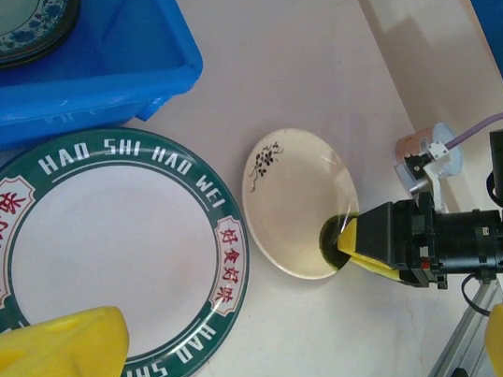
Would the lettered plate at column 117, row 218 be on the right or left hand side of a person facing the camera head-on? right
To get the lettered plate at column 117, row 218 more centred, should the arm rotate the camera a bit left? yes
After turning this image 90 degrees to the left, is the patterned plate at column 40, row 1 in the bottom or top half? bottom
